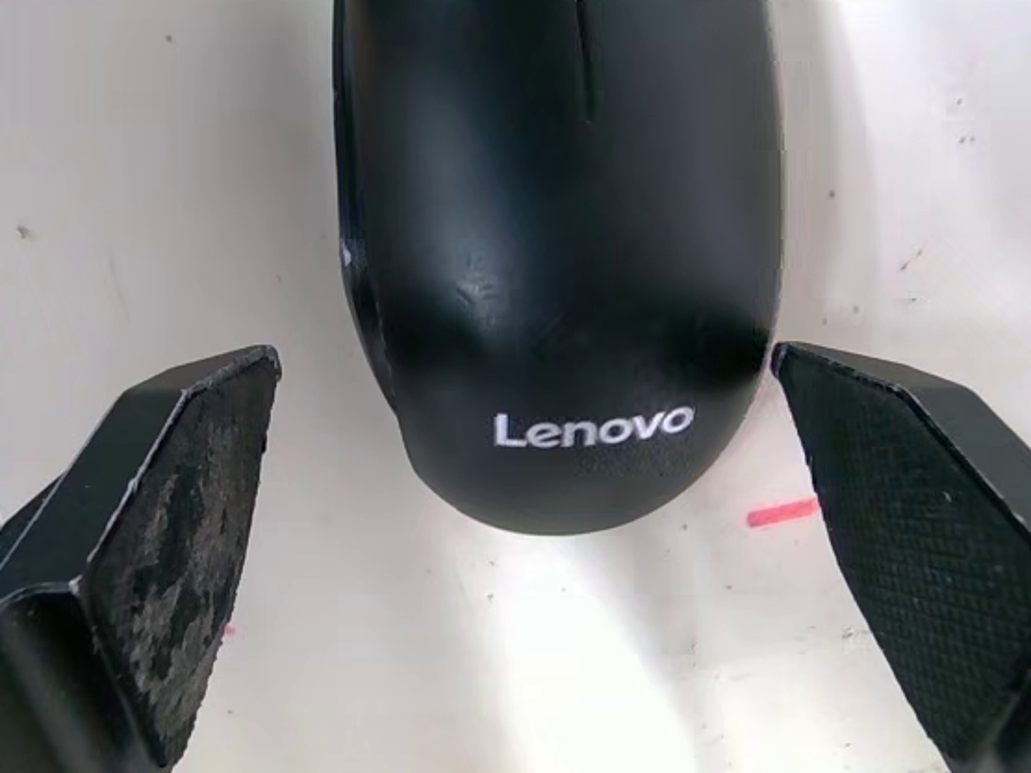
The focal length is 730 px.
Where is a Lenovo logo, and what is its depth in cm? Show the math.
Pixel: (638, 429)
Edges: (493, 432), (690, 426)
Apparent size = √((690 − 493)² + (432 − 426)²) = 197 px
Real size ≈ 2.6 cm
Distance = focal length × real size / apparent size = 730 × 2.6 / 197 = 9.6 cm
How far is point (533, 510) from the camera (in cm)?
9.9
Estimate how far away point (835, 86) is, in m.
0.12
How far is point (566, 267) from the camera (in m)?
0.09
